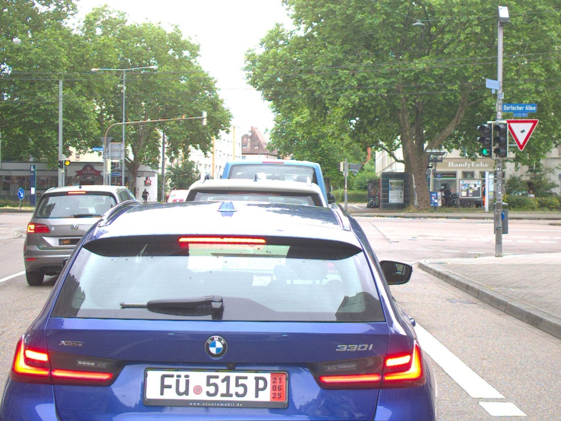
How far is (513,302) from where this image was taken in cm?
1586

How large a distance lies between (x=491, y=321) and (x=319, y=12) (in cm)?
5677

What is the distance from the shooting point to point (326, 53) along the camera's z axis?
7198cm

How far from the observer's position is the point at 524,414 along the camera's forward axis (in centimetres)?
830

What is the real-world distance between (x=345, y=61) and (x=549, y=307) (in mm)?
55811

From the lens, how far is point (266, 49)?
73922 mm

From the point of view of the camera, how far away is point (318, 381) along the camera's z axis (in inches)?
170

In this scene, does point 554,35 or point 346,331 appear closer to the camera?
point 346,331

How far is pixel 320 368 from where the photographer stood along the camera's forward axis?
4.35m

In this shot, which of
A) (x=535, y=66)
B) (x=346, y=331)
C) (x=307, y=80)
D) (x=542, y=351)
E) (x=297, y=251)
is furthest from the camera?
(x=307, y=80)

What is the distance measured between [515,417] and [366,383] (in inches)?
162

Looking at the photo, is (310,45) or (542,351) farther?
(310,45)

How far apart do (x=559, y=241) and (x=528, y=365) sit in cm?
2480

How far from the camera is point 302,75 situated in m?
72.5

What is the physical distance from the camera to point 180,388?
433 centimetres

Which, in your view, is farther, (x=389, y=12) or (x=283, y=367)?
(x=389, y=12)

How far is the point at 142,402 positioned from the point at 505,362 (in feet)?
23.4

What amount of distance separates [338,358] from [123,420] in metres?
0.81

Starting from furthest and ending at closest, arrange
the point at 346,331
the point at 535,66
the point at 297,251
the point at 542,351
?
the point at 535,66, the point at 542,351, the point at 297,251, the point at 346,331

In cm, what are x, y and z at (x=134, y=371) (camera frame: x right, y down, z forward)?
(-52, 57, 430)

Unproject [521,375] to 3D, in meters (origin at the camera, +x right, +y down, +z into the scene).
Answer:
(2.03, 1.38, 10.11)

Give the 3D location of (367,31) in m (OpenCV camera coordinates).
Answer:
(5.09, -10.38, 69.91)

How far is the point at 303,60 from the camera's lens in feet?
250
